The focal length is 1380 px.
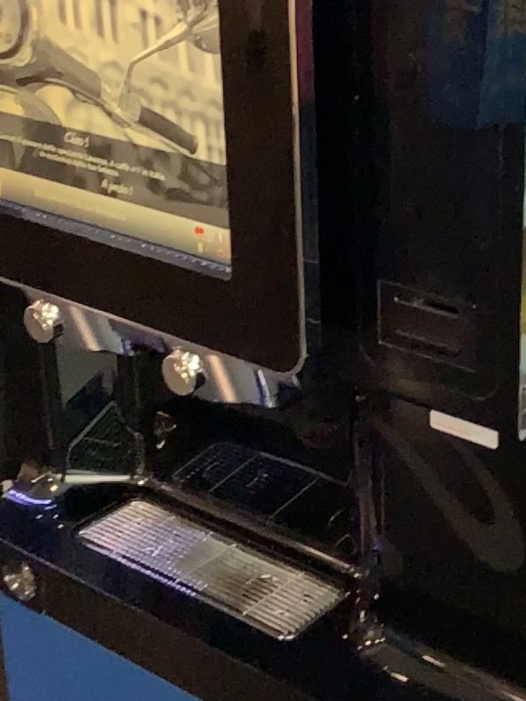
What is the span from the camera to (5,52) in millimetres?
1147

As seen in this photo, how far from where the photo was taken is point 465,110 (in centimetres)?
91

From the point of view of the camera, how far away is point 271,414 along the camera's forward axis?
3.90 feet

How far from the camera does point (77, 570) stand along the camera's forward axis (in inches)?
58.0

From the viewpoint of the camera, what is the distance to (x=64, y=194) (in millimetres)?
1168

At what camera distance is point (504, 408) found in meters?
1.01

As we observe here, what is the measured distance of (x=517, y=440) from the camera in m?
1.06

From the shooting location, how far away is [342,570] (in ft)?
4.28

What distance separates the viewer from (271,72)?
94cm
